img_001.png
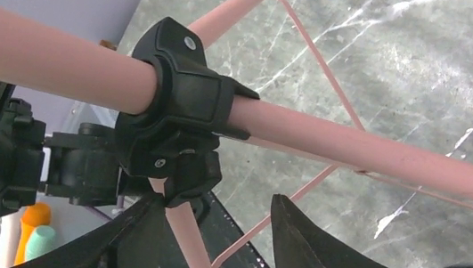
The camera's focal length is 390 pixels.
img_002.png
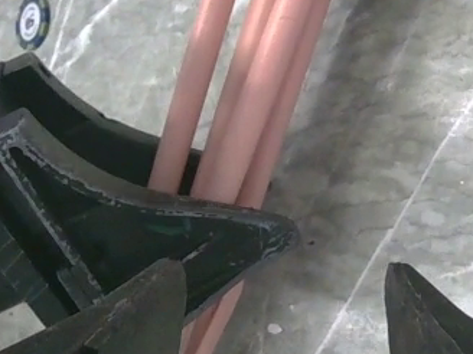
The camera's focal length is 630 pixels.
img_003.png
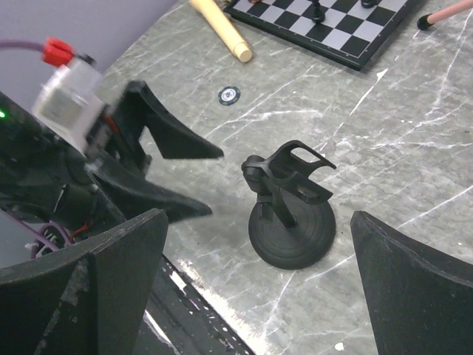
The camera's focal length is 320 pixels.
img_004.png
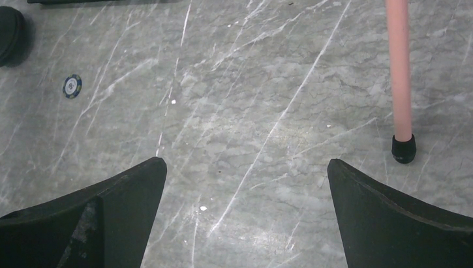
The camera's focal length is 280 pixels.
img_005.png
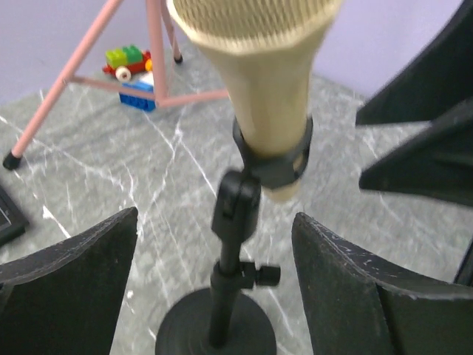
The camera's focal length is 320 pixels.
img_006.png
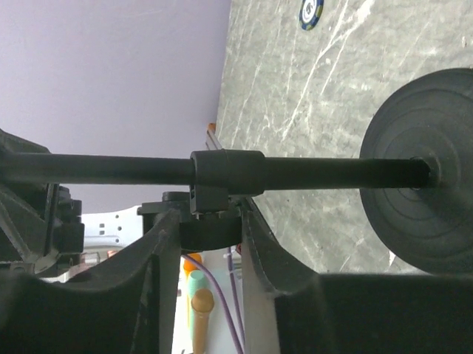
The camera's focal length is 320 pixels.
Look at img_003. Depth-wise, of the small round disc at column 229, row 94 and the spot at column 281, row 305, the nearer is the spot at column 281, row 305.
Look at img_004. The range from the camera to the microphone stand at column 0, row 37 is 0.528 metres.
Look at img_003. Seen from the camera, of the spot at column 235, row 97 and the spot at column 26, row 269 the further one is the spot at column 235, row 97.
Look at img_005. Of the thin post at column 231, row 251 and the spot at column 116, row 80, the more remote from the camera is the spot at column 116, row 80.
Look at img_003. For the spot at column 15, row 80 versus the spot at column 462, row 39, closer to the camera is the spot at column 462, row 39.
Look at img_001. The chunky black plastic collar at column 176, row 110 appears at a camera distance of 0.129 metres.
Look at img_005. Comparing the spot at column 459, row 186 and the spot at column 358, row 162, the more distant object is the spot at column 358, row 162.
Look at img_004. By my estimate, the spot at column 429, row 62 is 0.254 metres from the camera.
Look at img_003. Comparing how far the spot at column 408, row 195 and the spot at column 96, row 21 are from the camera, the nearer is the spot at column 408, row 195.
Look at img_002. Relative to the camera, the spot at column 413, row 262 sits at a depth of 0.251 metres.
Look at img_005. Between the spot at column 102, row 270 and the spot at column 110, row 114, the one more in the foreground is the spot at column 102, row 270.
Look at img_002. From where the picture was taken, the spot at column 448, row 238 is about 0.241 metres away.
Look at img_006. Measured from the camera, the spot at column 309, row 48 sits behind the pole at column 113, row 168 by 0.193 metres.
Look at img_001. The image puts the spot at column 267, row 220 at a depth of 0.389 metres.
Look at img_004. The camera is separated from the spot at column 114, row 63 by 0.437 metres.
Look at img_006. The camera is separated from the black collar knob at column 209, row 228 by 0.139 metres.
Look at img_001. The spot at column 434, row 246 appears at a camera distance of 0.290 metres.
